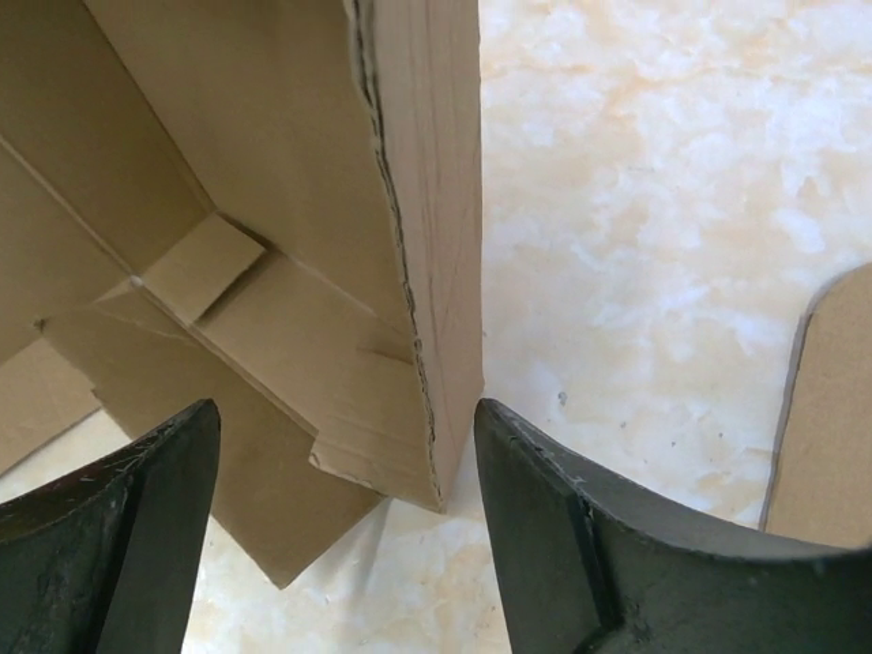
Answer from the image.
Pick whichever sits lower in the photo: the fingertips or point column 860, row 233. The fingertips
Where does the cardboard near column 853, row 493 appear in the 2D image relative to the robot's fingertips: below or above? Below
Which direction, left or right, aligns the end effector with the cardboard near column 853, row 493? Right
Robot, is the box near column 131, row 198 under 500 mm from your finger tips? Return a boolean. True
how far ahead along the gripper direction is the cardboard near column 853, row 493 0.9 cm
